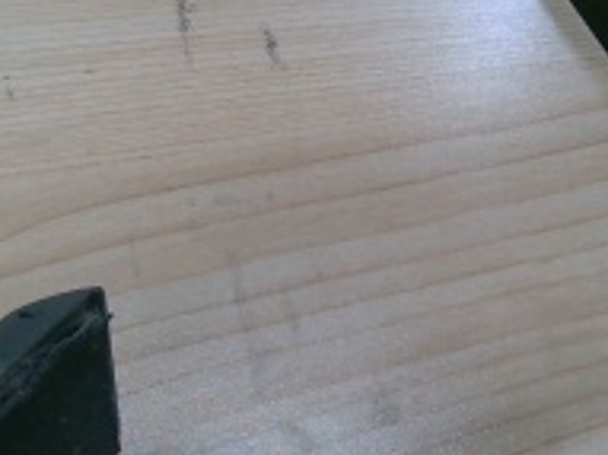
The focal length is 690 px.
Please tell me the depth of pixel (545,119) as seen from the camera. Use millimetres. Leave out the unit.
169
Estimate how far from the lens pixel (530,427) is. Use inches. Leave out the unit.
4.7
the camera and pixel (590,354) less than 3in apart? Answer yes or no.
No.
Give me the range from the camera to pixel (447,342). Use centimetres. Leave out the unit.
13.1
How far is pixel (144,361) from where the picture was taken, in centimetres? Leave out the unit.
12.7
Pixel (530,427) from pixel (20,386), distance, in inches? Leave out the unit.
3.5
